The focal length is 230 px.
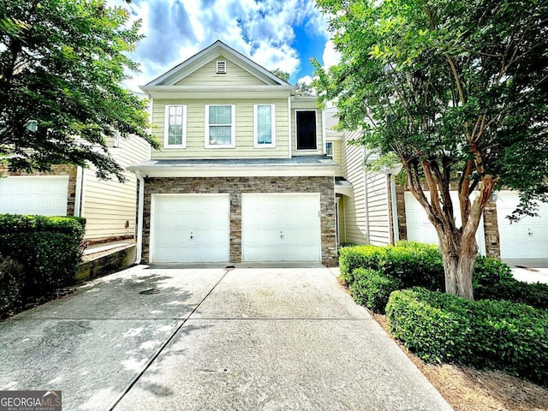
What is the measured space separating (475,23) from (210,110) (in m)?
7.74

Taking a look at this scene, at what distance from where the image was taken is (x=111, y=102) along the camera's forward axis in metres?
4.78

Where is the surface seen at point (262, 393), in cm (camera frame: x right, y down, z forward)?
(-10, 169, 210)

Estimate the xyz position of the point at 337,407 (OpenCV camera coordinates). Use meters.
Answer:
(0.53, 1.68, 1.95)

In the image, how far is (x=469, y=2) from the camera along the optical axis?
268 centimetres

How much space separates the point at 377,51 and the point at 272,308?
4083 millimetres

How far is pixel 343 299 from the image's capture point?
15.0ft

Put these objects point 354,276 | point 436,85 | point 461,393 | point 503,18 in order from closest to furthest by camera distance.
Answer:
point 461,393
point 503,18
point 436,85
point 354,276

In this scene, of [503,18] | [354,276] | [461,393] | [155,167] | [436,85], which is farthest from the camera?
[155,167]

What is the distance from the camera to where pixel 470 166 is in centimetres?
352

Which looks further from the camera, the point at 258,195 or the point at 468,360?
the point at 258,195

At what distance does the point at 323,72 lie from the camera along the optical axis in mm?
4250

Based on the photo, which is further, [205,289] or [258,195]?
[258,195]

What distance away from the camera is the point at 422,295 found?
130 inches

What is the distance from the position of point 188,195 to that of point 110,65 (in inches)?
162

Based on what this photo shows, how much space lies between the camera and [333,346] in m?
2.89

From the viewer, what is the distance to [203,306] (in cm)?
412

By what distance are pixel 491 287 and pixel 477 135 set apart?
289 centimetres

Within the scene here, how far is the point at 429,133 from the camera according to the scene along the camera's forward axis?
3.47 metres

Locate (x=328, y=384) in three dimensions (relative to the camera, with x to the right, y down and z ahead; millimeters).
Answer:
(517, 1704, 2215)

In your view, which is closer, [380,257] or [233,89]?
[380,257]

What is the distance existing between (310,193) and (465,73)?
5017 millimetres

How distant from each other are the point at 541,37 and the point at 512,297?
383cm
